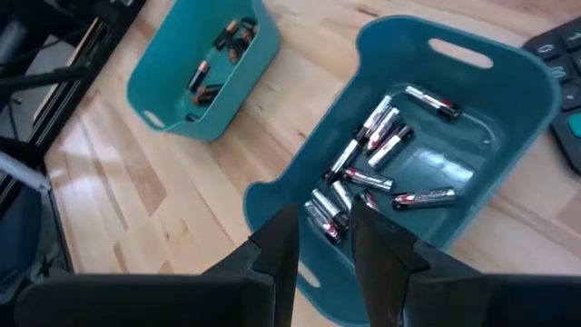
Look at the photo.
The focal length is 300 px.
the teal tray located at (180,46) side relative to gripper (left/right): left
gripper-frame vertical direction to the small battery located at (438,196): down
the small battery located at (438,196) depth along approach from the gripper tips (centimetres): 12
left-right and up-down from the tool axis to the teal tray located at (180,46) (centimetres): 18 to the left / 7 up
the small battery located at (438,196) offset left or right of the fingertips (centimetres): 10 to the right
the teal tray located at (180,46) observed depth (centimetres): 42
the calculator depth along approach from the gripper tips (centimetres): 14
